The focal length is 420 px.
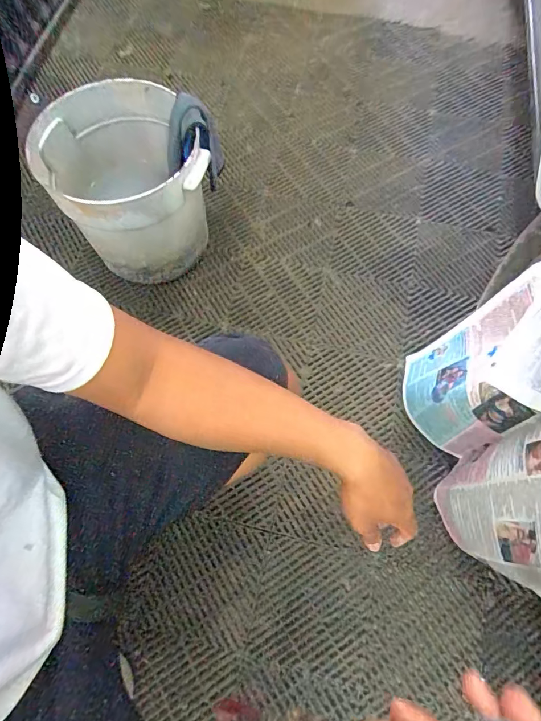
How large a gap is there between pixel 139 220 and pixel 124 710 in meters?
0.81

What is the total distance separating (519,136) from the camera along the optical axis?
971mm

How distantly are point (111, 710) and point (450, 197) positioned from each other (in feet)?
4.20

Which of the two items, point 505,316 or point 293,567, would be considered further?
point 293,567

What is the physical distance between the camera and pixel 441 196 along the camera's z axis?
1082 mm

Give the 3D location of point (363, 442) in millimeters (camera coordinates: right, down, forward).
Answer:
(94, 83, 422)

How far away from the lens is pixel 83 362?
0.33 m

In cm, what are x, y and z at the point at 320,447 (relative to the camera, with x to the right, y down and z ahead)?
(4.9, 8.5, 40.5)

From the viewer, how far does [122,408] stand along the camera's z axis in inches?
15.24

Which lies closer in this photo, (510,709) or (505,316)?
(510,709)

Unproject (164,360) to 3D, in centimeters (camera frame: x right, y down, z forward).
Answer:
(-9.8, 0.0, 38.5)

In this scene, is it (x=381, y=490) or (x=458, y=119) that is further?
(x=458, y=119)

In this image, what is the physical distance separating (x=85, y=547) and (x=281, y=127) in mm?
1142

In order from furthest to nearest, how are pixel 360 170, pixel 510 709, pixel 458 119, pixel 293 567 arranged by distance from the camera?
pixel 360 170 > pixel 458 119 > pixel 293 567 > pixel 510 709

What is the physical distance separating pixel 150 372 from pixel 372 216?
83.5 cm

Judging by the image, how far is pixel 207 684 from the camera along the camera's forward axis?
70.0 cm

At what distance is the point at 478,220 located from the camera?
40.47 inches

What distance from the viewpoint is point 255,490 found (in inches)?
32.05

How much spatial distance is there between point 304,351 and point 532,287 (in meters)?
0.44

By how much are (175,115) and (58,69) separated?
699 millimetres

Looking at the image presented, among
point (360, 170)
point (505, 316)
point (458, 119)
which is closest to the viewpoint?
point (505, 316)

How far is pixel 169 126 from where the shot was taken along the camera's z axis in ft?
2.69

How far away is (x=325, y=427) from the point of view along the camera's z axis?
412mm
